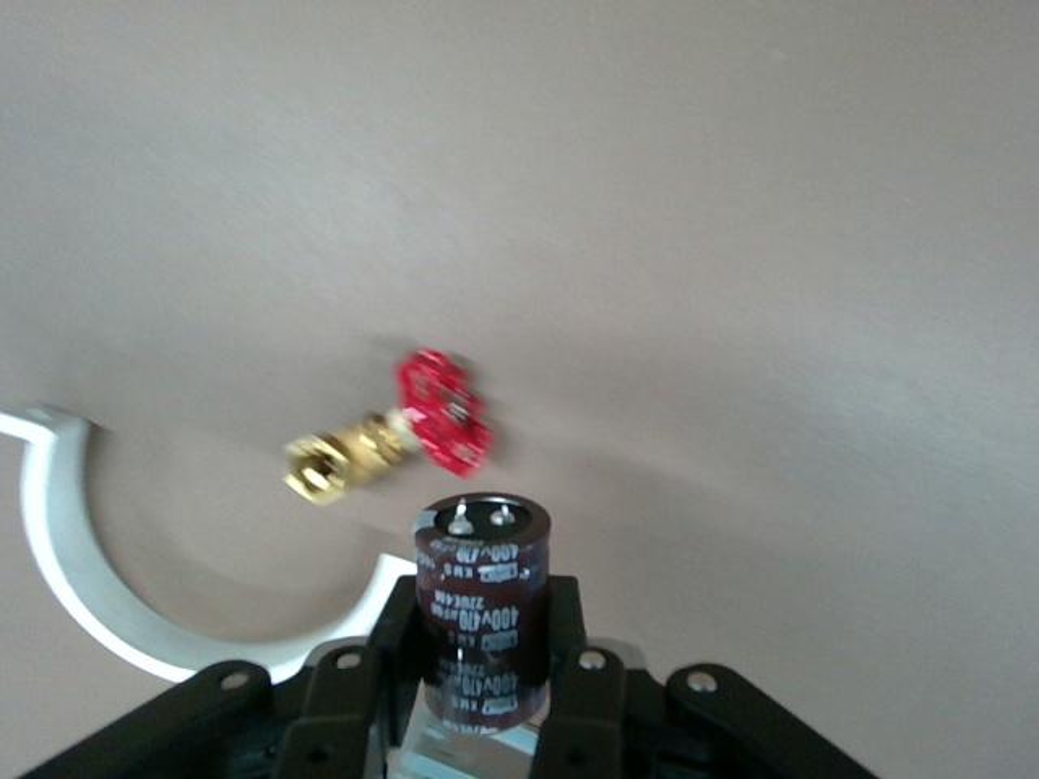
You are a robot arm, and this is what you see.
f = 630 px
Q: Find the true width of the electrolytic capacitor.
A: 1 inch
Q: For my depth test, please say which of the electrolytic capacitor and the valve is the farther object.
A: The valve
